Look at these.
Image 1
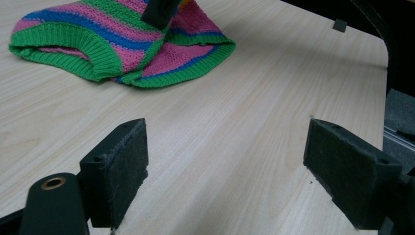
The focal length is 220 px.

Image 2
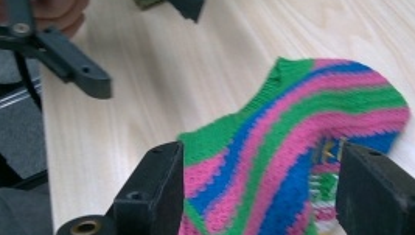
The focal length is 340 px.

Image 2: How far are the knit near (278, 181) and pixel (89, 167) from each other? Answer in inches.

6.2 in

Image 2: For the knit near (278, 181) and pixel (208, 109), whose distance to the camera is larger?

pixel (208, 109)

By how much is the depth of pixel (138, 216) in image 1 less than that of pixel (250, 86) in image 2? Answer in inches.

4.6 in

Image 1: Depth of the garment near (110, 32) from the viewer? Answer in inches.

8.5 in

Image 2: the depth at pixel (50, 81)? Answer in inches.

12.2 in

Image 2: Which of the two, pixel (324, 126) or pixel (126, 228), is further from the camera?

pixel (324, 126)

